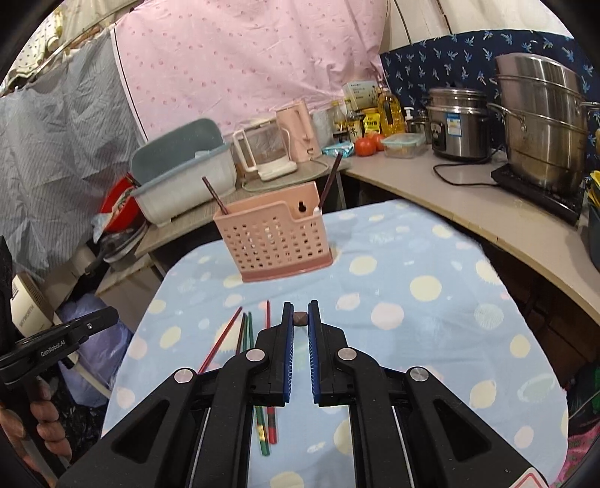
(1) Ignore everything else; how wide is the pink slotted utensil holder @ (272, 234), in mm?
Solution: Something like 179 millimeters.
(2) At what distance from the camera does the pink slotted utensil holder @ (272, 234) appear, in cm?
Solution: Roughly 39.8 centimeters from the viewpoint.
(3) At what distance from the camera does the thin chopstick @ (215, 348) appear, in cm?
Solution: 33.0 centimeters.
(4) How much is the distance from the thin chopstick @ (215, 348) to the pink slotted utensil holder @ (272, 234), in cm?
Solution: It comes to 21.2 centimeters.
